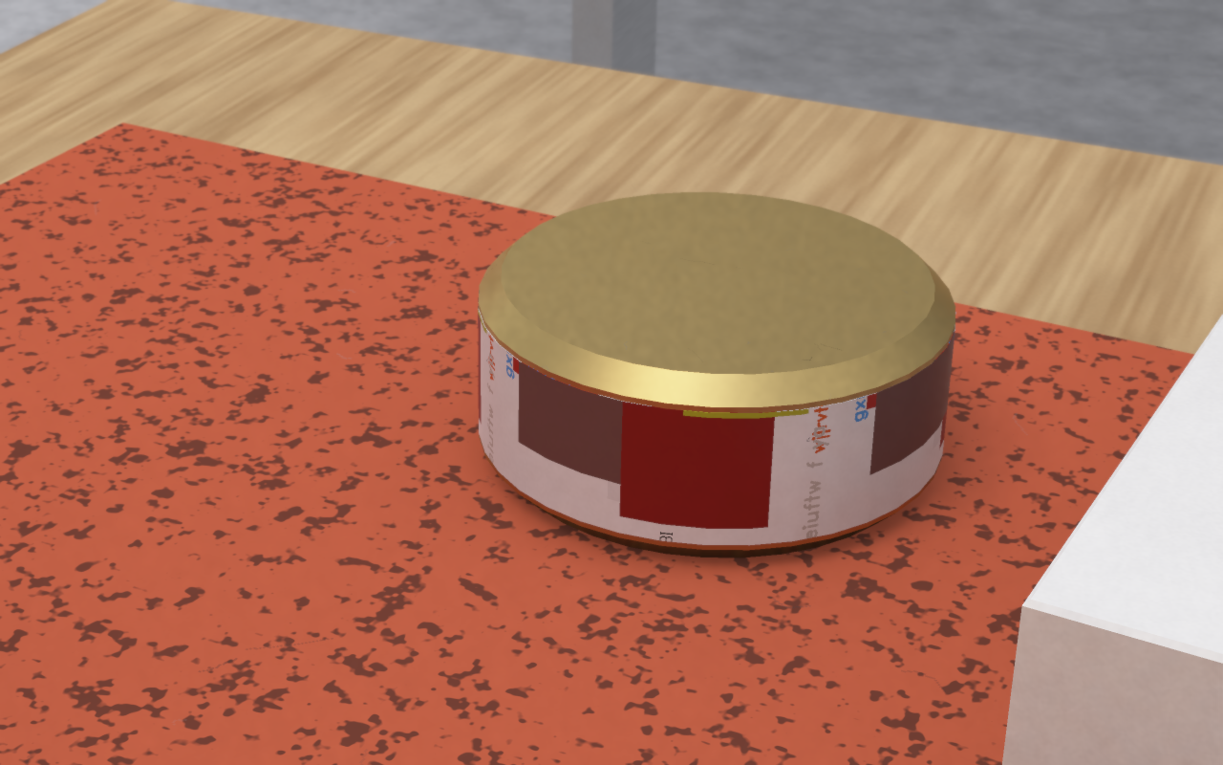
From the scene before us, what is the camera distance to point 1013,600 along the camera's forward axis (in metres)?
0.372

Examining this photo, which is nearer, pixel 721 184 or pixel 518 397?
pixel 518 397

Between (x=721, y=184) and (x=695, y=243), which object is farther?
(x=721, y=184)

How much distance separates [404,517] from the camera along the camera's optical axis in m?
0.391

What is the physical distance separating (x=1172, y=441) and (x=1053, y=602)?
0.164ft

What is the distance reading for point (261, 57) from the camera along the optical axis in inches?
23.87

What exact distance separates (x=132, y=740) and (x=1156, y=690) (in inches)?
5.86

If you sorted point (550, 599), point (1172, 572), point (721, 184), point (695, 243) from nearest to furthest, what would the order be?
point (1172, 572) < point (550, 599) < point (695, 243) < point (721, 184)

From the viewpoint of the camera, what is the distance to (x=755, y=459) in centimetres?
36.8

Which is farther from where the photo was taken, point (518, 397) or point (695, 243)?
point (695, 243)

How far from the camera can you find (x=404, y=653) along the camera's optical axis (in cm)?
35.4

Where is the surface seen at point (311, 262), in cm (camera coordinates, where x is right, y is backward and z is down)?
(-6.5, -48.5, -2.6)

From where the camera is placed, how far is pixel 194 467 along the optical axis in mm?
405

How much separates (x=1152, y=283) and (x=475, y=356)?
0.497 feet

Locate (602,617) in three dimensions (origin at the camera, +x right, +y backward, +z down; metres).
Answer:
(-0.001, -0.365, 0.038)

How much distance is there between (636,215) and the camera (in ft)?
1.387

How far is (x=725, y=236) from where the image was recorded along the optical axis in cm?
41.5

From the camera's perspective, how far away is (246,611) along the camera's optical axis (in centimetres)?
36.4

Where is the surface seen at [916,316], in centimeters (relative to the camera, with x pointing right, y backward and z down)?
(5.2, -38.6, -1.1)

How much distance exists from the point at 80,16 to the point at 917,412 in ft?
1.114

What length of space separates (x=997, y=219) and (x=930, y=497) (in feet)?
0.443

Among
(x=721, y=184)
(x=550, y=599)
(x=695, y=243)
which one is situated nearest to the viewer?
(x=550, y=599)

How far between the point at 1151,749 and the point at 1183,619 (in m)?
0.017
